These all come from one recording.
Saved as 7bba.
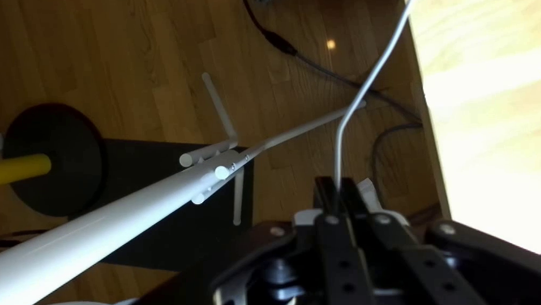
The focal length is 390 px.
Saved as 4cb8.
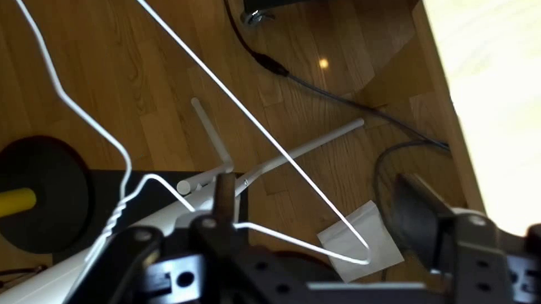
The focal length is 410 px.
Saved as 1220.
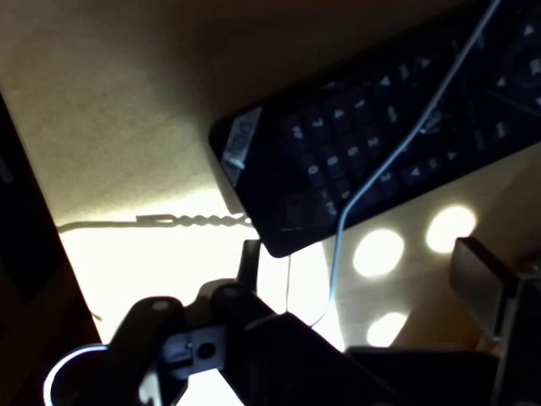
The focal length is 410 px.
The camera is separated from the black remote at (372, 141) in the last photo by 13.8 centimeters.
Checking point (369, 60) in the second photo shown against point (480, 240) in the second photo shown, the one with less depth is point (480, 240) in the second photo shown.
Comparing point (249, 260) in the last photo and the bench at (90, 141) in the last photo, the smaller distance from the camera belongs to point (249, 260) in the last photo.
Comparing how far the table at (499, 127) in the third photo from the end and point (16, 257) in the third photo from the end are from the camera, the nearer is point (16, 257) in the third photo from the end.
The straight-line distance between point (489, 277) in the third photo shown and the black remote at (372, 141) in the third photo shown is 5.8 centimeters.
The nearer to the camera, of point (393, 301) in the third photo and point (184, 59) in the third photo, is point (184, 59) in the third photo.
